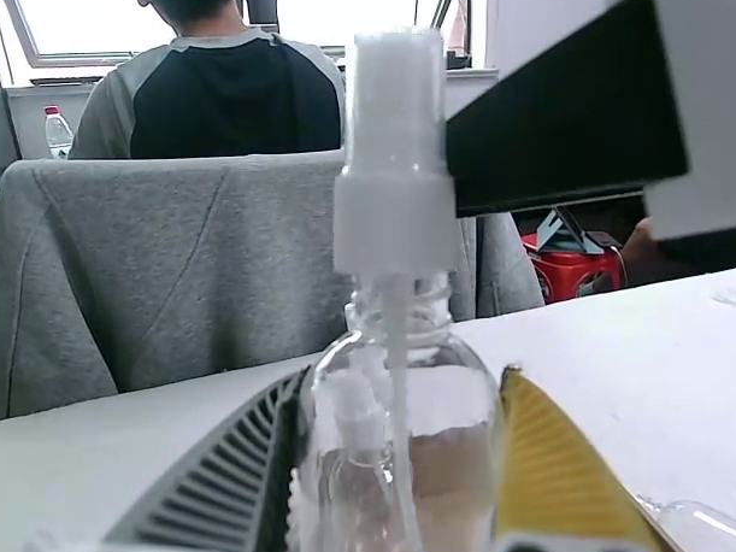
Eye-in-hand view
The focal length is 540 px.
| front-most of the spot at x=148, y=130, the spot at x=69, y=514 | The spot at x=69, y=514. |
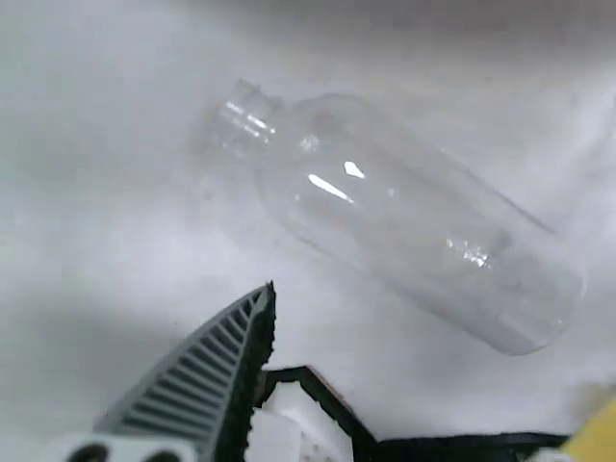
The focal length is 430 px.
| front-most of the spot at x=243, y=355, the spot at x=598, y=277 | The spot at x=243, y=355. |
